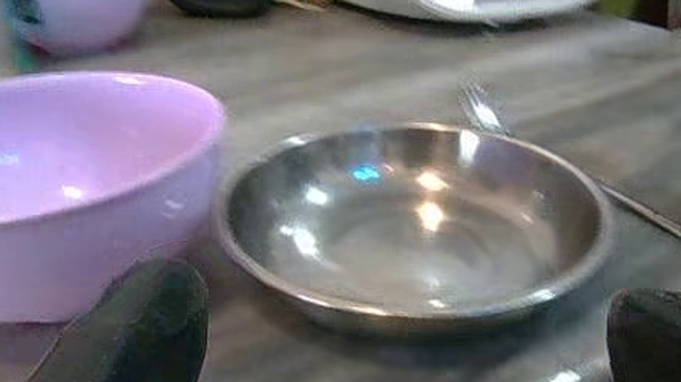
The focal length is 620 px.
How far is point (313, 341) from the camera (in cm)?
22.0
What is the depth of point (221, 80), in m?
0.472
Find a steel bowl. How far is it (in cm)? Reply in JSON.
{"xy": [413, 221], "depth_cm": 28.2}
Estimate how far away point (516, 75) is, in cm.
47.9
